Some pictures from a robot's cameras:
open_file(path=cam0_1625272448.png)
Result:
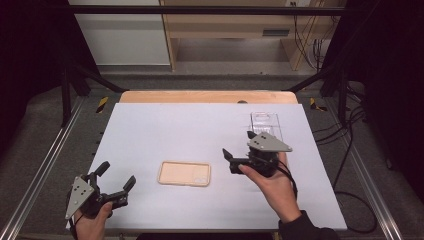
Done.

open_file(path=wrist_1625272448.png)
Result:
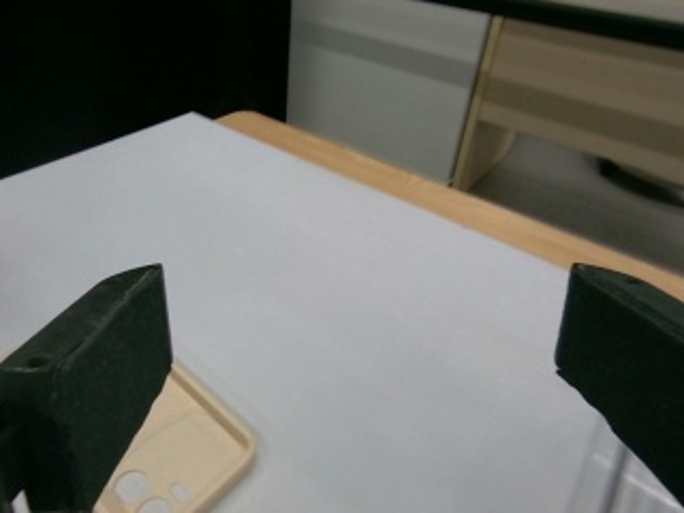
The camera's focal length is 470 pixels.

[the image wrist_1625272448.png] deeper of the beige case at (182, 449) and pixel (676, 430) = the beige case at (182, 449)
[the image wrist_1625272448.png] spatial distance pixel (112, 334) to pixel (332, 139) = 182 cm
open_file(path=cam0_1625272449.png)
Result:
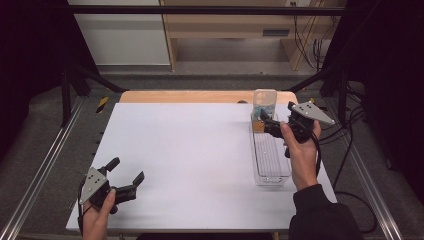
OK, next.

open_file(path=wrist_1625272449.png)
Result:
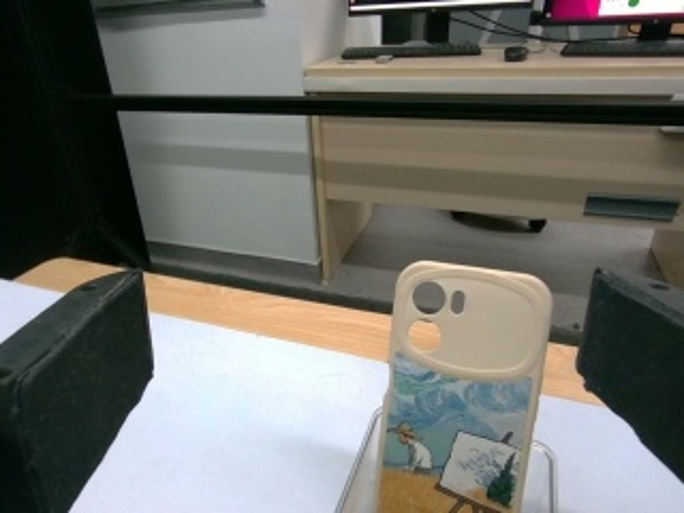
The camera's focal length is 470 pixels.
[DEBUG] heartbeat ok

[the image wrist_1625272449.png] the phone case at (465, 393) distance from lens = 25 cm
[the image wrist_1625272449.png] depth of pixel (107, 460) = 34 cm
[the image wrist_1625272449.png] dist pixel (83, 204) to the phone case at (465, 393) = 157 cm
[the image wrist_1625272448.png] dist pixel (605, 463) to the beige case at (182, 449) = 25 cm
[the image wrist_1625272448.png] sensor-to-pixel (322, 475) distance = 26 cm
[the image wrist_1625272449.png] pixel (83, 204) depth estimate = 150 cm
